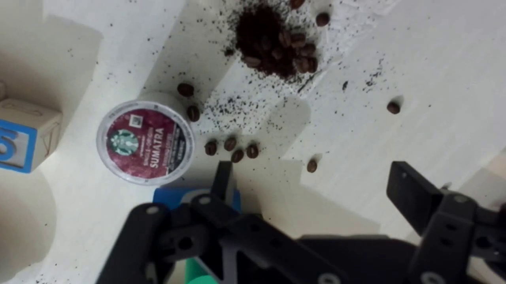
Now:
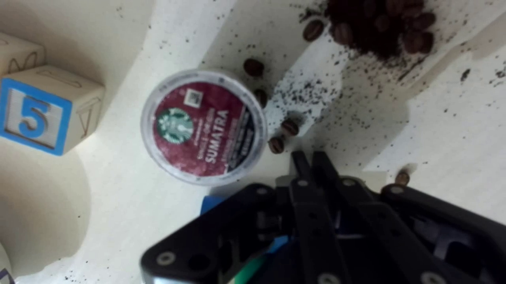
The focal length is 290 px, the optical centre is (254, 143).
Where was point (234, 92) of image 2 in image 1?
[166, 115]
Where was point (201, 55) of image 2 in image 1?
[142, 82]
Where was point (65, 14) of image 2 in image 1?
[22, 55]
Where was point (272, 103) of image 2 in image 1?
[204, 115]
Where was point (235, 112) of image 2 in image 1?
[169, 128]
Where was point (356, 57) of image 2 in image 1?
[264, 77]
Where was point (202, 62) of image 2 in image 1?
[143, 87]
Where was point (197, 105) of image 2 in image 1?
[139, 125]
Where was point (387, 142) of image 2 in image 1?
[297, 139]
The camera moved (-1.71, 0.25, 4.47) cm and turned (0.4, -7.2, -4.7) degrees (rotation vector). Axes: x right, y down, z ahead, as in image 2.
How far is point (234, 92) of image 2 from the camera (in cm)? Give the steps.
Match in image 1: (166, 115)
Lens distortion: small
With the camera's turn undone = (166, 115) rotated by (-0.4, 7.2, 4.7) degrees = (207, 112)
Parallax in x = 207 - 234 = -27 px
Pixels from centre = 207 - 254 = -47 px
Depth = (focal length × move right - pixels from centre × move ahead) / parallax = (290 × (-1.71) - (-47) × 4.47) / (-27) = (-495.9 - (-210.09)) / (-27) = -285.81 / (-27) = 10.6 cm
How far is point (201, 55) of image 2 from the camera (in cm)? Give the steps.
Match in image 1: (142, 82)
Lens distortion: small
With the camera's turn undone = (142, 82) rotated by (-0.4, 7.2, 4.7) degrees = (187, 79)
Parallax in y = 79 - 55 = 24 px
Pixels from centre = 79 - 143 = -64 px
Depth = (focal length × move down - pixels from centre × move ahead) / parallax = (290 × 0.25 - (-64) × 4.47) / 24 = (72.5 - (-286.08)) / 24 = 358.58 / 24 = 14.9 cm
